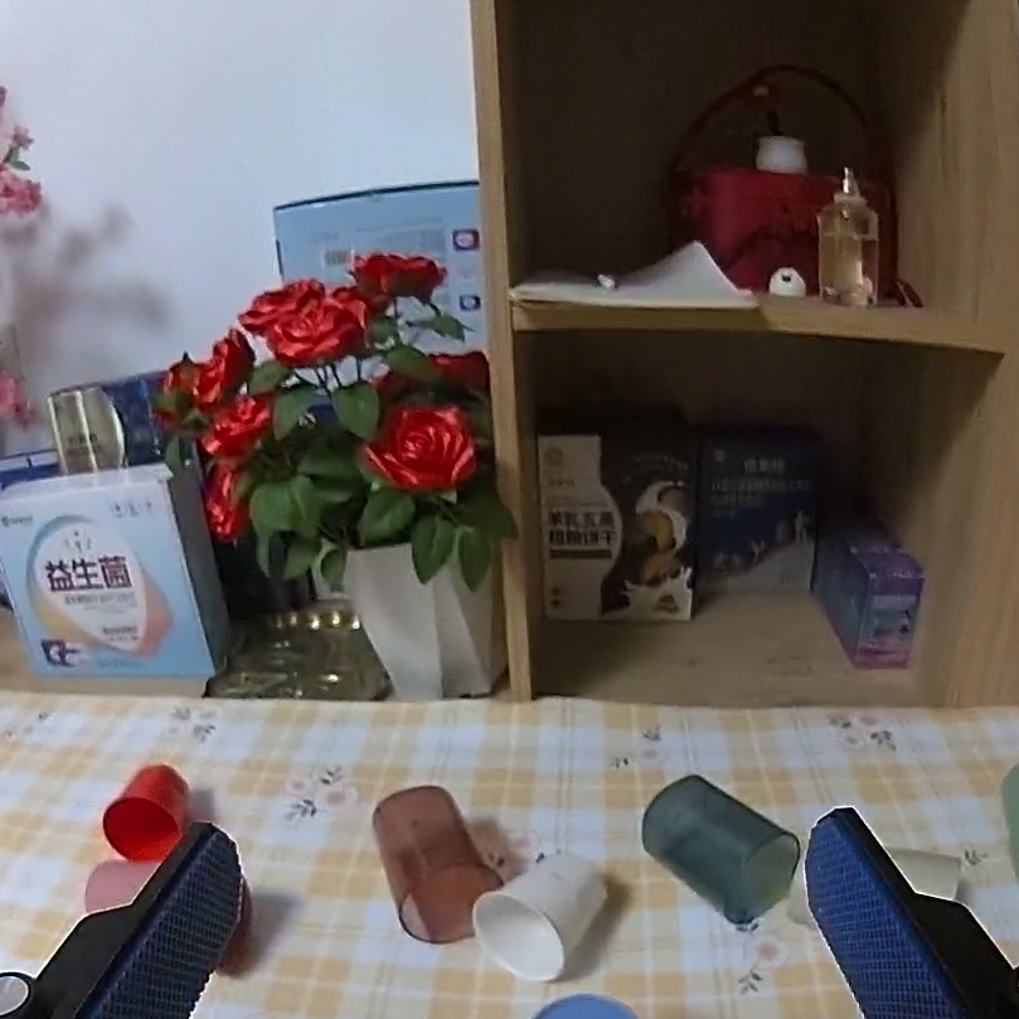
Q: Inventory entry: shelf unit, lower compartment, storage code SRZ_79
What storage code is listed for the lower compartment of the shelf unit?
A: The storage code listed is SRZ_79.
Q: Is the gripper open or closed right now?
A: It's open
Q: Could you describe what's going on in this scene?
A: Several colourful cups lie scattered on a yellow and white checked tablecloth with a floral pattern, with two blue gripper fingers reaching in from the bottom. Behind them are a pot of red roses, some boxes, and a wooden shelf unit holding more boxes, a bottle and a red item with a hooped handle.
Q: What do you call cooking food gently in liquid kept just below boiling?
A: Simmering
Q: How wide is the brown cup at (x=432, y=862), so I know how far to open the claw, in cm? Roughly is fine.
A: 7 centimeters
